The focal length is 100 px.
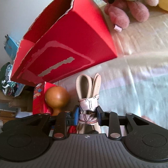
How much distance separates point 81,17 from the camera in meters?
0.094

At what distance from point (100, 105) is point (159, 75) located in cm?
12.4

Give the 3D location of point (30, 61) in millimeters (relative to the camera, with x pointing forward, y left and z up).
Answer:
(167, 107, 44)

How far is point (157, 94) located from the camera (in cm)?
12.0

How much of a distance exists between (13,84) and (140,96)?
906 mm

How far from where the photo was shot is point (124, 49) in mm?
172

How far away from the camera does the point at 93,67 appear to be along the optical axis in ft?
0.680

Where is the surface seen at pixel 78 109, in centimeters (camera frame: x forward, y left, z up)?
(13.0, 0.7, -3.5)

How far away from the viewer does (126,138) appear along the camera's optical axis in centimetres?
5.0

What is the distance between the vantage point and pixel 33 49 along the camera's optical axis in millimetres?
135

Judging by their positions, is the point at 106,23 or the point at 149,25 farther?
the point at 106,23

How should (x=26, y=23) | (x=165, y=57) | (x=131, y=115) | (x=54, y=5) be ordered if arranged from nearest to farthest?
1. (x=131, y=115)
2. (x=165, y=57)
3. (x=54, y=5)
4. (x=26, y=23)

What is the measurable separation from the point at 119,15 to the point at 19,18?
2.627 ft

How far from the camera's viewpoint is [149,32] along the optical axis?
0.460 ft

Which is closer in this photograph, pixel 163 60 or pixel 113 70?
pixel 163 60

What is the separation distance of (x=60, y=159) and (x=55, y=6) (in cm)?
32.8

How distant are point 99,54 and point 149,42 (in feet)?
0.341

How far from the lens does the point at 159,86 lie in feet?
0.393

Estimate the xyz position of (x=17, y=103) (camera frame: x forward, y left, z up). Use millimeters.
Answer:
(1080, 926, -268)

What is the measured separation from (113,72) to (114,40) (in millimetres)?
77

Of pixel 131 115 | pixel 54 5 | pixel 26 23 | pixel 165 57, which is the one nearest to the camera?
pixel 131 115

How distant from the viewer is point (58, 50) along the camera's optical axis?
0.150 meters
